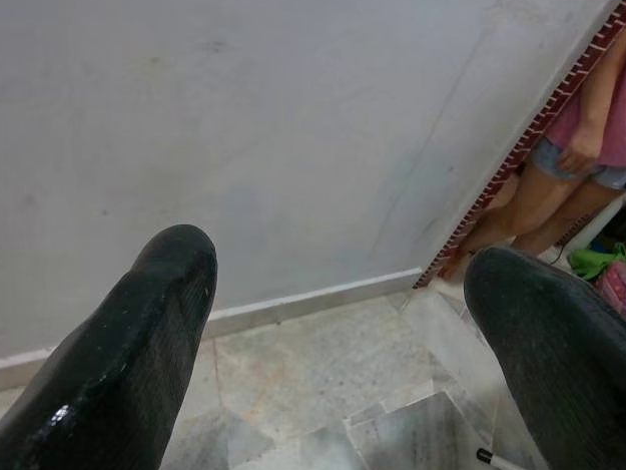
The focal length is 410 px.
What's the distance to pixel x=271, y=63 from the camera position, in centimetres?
56.9 cm, roughly.
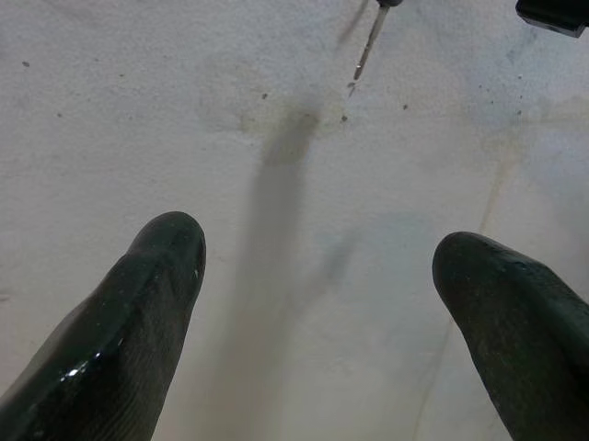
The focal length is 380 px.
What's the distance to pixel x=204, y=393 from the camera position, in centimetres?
44.0 cm, roughly.
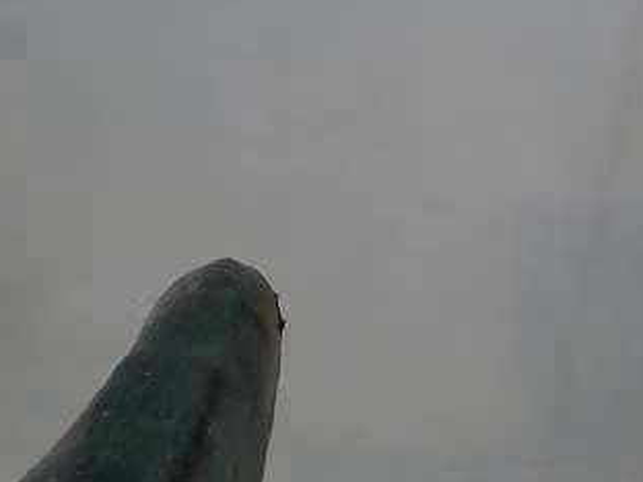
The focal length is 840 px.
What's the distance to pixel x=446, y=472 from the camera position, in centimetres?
85.3 cm, roughly.
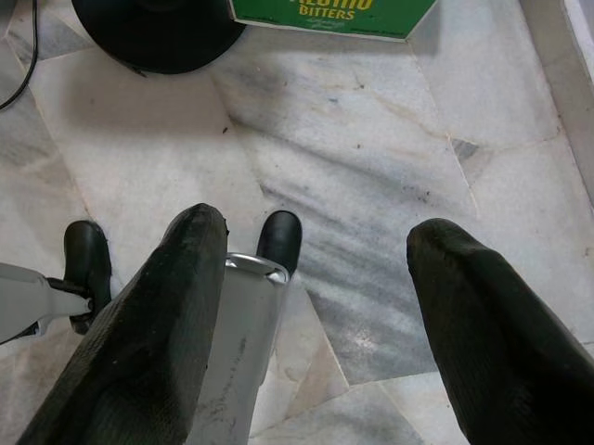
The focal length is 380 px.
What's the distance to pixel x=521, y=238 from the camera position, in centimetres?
61.8 cm, roughly.
